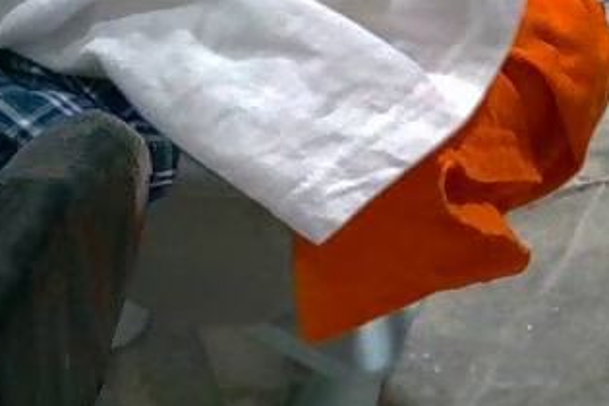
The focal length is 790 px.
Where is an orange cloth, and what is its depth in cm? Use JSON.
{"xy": [434, 234], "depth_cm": 28.6}
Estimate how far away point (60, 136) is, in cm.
9.2
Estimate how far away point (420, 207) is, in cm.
27.6
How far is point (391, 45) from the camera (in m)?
0.265
